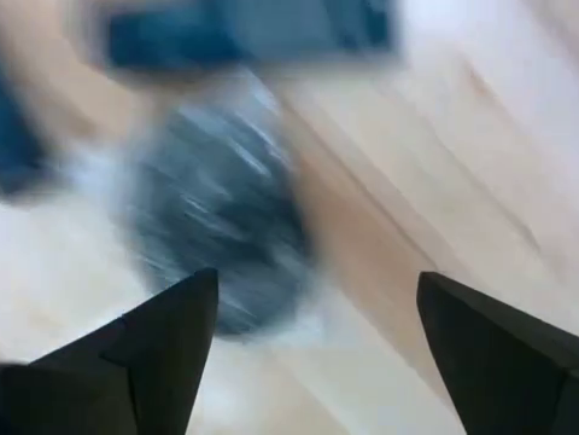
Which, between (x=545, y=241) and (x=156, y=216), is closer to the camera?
(x=545, y=241)

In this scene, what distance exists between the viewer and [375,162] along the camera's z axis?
0.148 meters

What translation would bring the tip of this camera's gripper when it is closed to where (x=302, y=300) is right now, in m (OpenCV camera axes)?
(-0.003, 0.017, 0.059)

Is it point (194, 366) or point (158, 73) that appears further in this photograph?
point (158, 73)

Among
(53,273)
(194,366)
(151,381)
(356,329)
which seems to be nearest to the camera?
(151,381)

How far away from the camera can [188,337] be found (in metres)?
0.082

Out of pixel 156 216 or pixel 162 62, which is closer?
pixel 162 62

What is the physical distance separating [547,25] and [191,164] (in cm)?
13.6

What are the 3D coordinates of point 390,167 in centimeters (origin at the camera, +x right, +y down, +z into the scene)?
(3.8, -1.9, 14.7)

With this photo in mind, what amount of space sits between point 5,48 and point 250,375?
7.35 inches

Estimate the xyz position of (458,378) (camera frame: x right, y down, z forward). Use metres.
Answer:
(0.037, 0.035, 0.085)

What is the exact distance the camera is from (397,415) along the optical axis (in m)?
0.170

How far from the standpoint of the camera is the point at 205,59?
0.434ft

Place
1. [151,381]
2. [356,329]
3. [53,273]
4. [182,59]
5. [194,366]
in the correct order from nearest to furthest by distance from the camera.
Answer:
1. [151,381]
2. [194,366]
3. [182,59]
4. [356,329]
5. [53,273]

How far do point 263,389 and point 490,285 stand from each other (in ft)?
0.360

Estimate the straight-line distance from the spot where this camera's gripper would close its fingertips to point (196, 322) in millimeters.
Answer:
37

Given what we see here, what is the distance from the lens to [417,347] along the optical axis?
161mm

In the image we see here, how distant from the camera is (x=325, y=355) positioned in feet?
0.564

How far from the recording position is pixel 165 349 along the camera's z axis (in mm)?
70

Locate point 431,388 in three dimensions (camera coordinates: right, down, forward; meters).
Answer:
(0.059, 0.072, 0.164)

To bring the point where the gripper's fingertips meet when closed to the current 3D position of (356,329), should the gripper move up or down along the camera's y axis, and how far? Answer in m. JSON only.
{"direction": "down", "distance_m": 0.028}

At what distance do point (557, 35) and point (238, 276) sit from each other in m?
0.143

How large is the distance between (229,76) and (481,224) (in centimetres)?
11.1

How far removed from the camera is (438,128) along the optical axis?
14.0 centimetres

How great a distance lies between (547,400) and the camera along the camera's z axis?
6.2 cm

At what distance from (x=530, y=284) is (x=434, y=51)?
0.091 metres

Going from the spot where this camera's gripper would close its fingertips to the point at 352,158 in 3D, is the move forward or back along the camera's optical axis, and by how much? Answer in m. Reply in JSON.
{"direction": "forward", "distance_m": 0.040}
